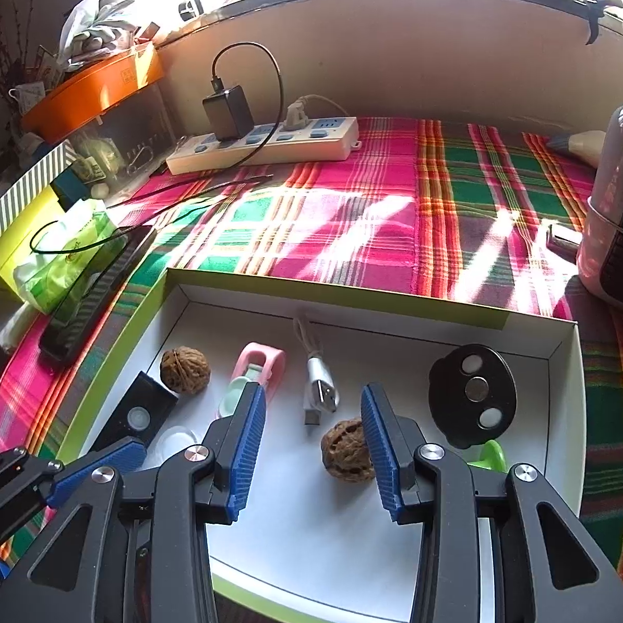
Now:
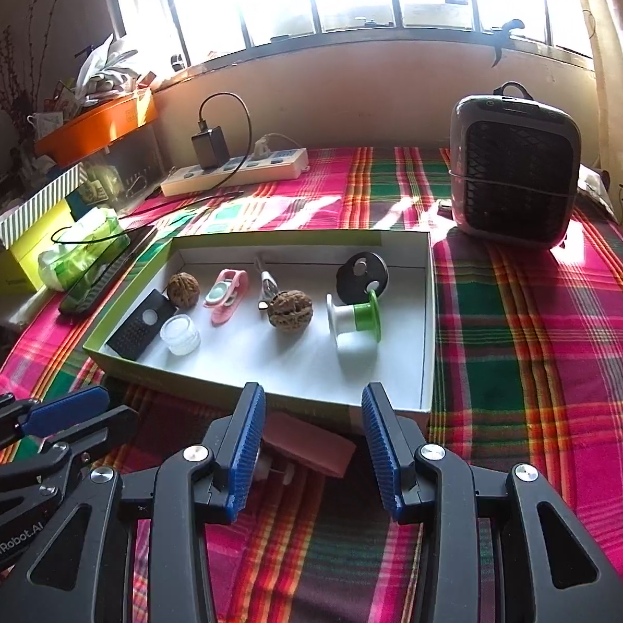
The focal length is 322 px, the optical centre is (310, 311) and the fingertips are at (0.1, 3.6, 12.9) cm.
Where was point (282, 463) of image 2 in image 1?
out of view
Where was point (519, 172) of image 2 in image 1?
out of view
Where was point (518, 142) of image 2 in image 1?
out of view
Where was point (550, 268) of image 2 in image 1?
out of view
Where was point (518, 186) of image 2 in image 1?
out of view
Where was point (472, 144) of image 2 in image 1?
out of view
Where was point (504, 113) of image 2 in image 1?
out of view
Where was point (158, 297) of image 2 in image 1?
[149, 386]
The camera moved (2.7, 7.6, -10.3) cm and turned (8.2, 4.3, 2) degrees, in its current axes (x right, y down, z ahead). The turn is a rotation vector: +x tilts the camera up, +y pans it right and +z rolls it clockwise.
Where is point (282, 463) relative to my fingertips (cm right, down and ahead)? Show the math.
Match in image 1: out of view, so can't triangulate
Depth ≈ 15.4 cm
Right of the camera ≈ -1.4 cm
Down from the camera ≈ 7.9 cm
Offset = (right, down, depth) - fingertips = (-1.4, 7.9, 15.4) - (0.1, 3.6, 12.9) = (-1.5, 4.3, 2.5) cm
If I closed now, would that point be between the fingertips? no
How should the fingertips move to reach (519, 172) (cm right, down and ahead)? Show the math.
Match in image 1: out of view, so can't triangulate
Depth ≈ 19.8 cm
Right of the camera ≈ 16.7 cm
Down from the camera ≈ -11.0 cm
Offset = (right, down, depth) - fingertips = (16.7, -11.0, 19.8) - (0.1, 3.6, 12.9) = (16.6, -14.6, 6.9) cm
If I closed now, would that point be between the fingertips? no
